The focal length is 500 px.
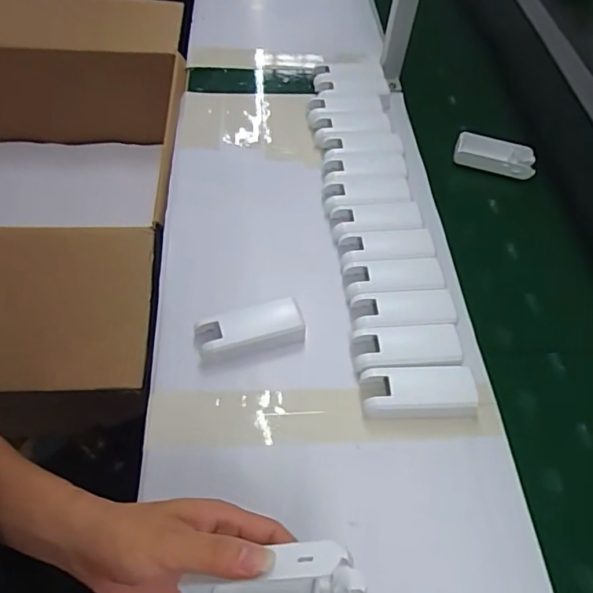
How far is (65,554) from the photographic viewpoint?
13.20 inches

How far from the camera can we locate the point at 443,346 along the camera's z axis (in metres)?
0.505

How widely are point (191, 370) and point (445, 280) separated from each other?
0.288 meters

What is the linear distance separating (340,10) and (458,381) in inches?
30.88

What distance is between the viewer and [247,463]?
1.505 ft

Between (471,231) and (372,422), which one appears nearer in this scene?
(372,422)

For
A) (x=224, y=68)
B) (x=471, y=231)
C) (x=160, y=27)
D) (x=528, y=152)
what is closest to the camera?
(x=471, y=231)

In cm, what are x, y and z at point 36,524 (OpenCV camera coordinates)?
(-17.8, 15.6, 34.6)

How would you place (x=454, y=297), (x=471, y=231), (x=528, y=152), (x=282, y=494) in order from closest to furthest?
(x=282, y=494), (x=454, y=297), (x=471, y=231), (x=528, y=152)

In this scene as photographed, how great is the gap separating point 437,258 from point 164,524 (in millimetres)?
399

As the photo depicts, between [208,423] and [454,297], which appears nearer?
[208,423]

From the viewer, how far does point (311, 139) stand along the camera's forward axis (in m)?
0.721

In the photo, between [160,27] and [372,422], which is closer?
[372,422]

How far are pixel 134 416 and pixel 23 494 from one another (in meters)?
0.323

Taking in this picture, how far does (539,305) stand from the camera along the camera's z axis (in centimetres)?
57.8

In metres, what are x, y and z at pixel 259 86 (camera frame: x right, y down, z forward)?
(-0.057, -0.325, 0.782)

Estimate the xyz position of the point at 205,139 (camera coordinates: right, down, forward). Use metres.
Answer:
(-0.128, -0.222, 0.713)

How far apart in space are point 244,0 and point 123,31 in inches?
9.68

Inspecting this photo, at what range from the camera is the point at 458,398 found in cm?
47.0

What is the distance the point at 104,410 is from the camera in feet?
2.226

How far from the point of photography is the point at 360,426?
18.95 inches

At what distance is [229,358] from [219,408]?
0.051 metres

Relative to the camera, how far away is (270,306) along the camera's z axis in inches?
20.99
